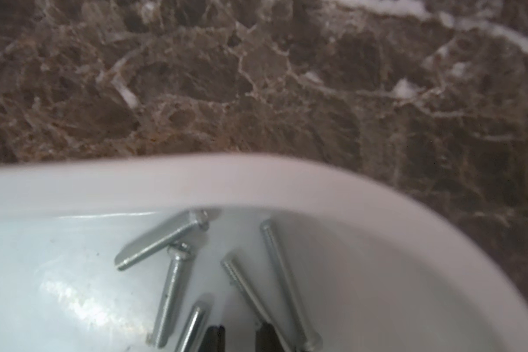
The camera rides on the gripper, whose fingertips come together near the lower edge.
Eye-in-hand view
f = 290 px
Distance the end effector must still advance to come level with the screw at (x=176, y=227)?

0.7 inches

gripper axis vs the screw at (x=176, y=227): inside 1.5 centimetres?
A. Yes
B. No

B

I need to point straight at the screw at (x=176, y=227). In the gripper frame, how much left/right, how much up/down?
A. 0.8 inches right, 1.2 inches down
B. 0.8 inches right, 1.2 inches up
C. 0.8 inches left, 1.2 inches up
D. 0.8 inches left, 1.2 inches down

C

